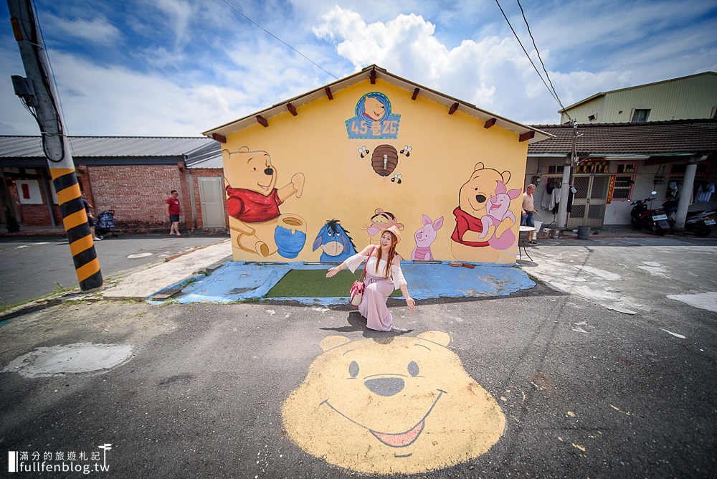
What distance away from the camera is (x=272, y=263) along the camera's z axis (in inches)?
261

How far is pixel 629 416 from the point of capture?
2.32 metres

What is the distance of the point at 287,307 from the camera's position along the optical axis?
178 inches

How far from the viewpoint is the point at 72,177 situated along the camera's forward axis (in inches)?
191

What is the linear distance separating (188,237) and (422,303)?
10.8 m

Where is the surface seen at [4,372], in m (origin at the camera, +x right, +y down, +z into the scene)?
(-4.04, 1.52, 2.90)

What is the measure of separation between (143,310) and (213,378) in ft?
8.78

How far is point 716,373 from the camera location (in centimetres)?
285

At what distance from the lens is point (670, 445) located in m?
2.04

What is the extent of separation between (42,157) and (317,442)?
1882 centimetres

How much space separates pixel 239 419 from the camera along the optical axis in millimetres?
2316

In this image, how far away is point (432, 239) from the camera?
6.51m

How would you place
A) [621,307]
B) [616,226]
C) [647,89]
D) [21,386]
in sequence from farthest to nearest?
1. [647,89]
2. [616,226]
3. [621,307]
4. [21,386]

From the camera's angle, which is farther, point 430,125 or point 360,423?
point 430,125

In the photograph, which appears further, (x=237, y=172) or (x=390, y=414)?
(x=237, y=172)

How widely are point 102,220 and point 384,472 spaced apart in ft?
50.1

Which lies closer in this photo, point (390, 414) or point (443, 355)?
point (390, 414)

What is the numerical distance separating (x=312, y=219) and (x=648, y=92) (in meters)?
24.0

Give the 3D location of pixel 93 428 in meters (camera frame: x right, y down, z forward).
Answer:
(-2.33, 1.66, 2.23)

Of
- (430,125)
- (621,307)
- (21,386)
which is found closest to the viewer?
(21,386)

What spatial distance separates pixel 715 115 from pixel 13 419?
3009 centimetres

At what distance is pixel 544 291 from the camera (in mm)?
5168

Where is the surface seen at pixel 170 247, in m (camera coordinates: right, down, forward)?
(-6.82, 0.30, 9.19)
